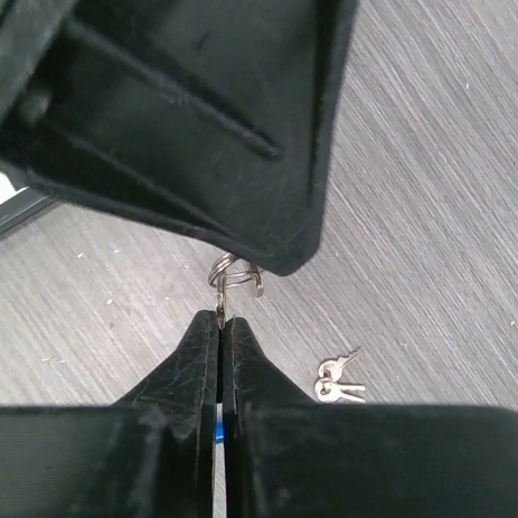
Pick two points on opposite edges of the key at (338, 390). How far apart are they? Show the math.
Physical size ≈ 3.3 cm
Edge pixels: (314, 390), (365, 390)
Apparent size = 365 - 314 = 51 px
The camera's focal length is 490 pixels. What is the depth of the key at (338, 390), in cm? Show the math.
Depth = focal length × physical size / apparent size = 490 × 3.3 / 51 = 31.7 cm
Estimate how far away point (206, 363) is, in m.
0.101
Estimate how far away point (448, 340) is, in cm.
31.2
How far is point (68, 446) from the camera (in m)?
0.033
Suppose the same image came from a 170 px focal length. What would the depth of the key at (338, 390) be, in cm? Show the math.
Depth = focal length × physical size / apparent size = 170 × 3.3 / 51 = 11.0 cm
